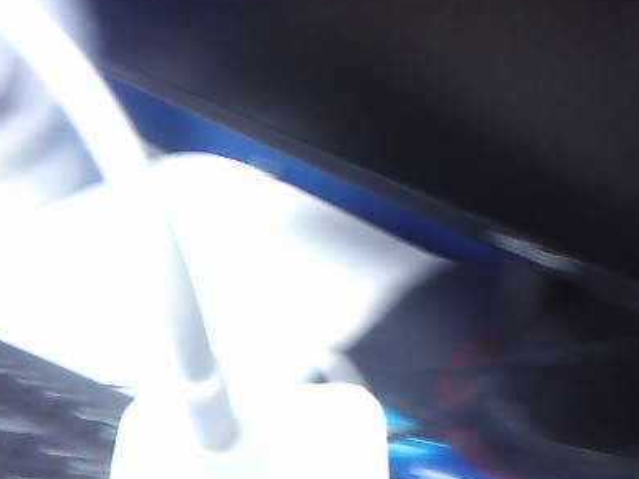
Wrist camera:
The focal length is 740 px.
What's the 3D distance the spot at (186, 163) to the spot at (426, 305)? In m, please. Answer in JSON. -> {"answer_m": 0.30}
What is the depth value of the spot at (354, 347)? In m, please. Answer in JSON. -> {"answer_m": 0.43}
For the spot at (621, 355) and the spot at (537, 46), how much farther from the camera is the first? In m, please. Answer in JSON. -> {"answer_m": 0.07}
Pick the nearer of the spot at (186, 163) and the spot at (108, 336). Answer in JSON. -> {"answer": "spot at (108, 336)"}
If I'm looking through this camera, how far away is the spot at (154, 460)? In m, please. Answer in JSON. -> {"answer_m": 0.09}
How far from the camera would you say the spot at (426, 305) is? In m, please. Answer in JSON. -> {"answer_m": 0.46}
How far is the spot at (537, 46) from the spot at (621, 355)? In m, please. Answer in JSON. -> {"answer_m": 0.15}
